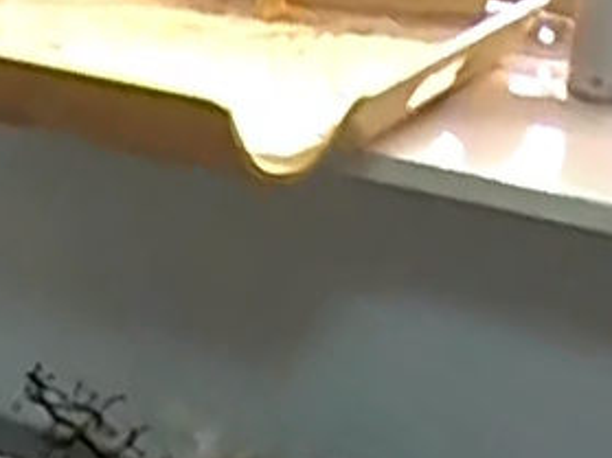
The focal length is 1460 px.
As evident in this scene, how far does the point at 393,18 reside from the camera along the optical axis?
2.881 ft

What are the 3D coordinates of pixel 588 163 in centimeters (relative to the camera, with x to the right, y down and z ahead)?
(14.8, -3.4, 75.9)

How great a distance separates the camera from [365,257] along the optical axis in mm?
784

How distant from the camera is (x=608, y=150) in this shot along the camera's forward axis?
0.744 m

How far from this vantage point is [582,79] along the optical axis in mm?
774

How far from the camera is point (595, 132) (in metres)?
0.752

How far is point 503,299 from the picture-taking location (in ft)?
2.561

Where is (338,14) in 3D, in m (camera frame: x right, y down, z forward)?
(0.020, -0.131, 0.888)

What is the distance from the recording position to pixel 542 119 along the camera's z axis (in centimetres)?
77.8

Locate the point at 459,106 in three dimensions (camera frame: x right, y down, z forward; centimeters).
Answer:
(8.4, -6.7, 79.7)

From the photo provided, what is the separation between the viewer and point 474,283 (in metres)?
0.777

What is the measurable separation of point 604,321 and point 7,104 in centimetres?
32.2

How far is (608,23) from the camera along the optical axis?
2.514 feet
